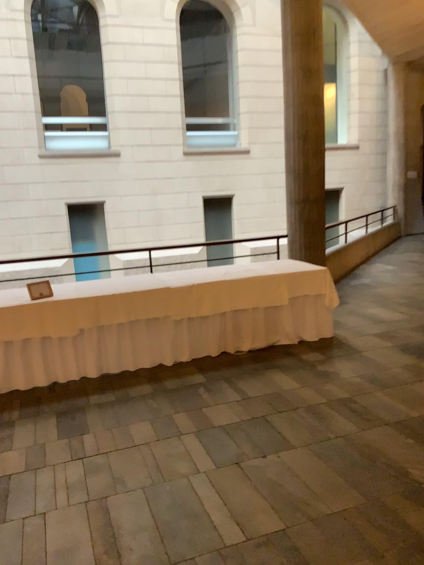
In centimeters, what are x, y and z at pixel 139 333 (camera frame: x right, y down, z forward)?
(-65, 52, 429)

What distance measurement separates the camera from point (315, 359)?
4301 millimetres

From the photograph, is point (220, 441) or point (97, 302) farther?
point (97, 302)

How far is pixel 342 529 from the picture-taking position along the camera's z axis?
214 centimetres

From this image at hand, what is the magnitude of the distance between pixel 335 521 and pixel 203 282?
101 inches

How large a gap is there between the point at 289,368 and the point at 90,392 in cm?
169

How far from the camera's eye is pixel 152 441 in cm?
302

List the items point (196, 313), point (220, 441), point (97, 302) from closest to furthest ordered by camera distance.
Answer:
1. point (220, 441)
2. point (97, 302)
3. point (196, 313)

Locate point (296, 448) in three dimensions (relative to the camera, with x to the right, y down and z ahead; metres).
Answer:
(0.51, 1.03, 2.84)

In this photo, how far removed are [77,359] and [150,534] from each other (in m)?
2.19

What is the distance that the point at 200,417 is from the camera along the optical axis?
3311 millimetres

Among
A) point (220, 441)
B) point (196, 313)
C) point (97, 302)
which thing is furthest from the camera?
point (196, 313)

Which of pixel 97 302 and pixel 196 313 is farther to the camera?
pixel 196 313

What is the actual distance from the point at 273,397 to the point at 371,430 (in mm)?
786

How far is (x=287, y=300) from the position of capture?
4727 millimetres

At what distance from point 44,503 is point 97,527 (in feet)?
1.27

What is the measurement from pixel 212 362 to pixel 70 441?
5.31ft

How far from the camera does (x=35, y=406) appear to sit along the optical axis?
3662 millimetres

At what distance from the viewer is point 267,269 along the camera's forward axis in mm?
4820

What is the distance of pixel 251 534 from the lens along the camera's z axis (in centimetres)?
215

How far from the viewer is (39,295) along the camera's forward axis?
4.30m

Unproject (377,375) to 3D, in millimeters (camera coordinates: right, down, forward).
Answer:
(1361, 809, 3857)
